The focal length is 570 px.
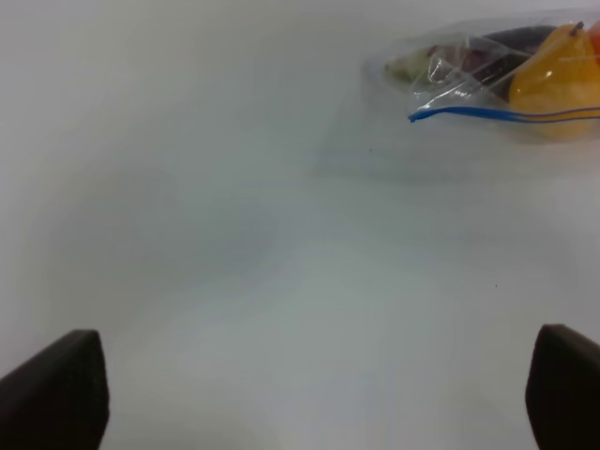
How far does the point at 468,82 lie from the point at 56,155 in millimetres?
343

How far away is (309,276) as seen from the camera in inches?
14.73

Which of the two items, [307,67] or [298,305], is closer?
[298,305]

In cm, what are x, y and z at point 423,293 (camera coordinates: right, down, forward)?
(7.9, 4.6, 36.3)

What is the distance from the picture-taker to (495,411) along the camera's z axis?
1.046 ft

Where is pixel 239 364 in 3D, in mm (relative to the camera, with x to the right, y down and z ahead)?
(-36, 85, 341)

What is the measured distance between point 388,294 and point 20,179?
0.292 metres

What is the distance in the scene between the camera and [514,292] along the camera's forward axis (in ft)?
1.189

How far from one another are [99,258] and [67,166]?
9.6 centimetres

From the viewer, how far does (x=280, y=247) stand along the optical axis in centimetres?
38.9

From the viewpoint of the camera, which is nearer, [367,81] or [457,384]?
[457,384]

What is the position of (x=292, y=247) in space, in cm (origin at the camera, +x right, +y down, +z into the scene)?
(-0.5, 1.8, 38.9)

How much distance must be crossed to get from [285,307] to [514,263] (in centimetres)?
15.3

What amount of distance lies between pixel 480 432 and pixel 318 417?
0.290 ft

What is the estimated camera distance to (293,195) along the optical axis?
41.8 cm

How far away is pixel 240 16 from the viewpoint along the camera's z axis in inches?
22.25

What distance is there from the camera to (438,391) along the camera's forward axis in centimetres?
32.7

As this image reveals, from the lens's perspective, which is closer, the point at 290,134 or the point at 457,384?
the point at 457,384

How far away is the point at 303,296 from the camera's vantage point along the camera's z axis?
365 millimetres

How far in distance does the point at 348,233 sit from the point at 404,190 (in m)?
0.058

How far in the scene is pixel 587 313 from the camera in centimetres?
35.3
